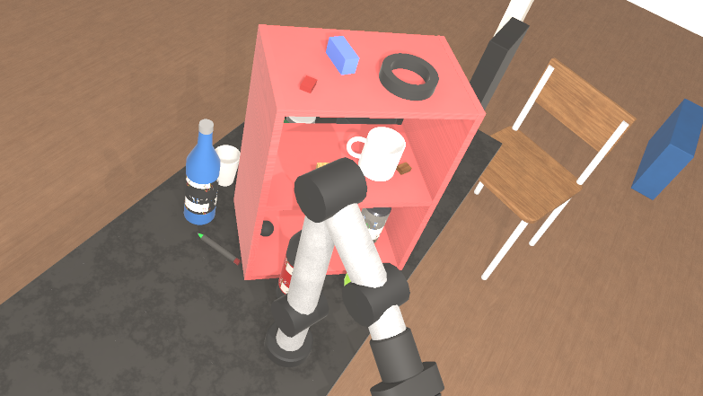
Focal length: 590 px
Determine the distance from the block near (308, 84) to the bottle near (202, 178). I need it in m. approximately 0.41 m
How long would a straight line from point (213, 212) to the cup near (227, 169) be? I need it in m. approximately 0.12 m
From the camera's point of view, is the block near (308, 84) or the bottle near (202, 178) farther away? the bottle
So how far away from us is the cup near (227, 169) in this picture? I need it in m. approximately 1.47 m
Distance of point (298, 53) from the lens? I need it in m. approximately 1.09 m
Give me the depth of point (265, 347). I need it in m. approximately 1.25 m
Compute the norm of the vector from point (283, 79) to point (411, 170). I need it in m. approximately 0.42 m
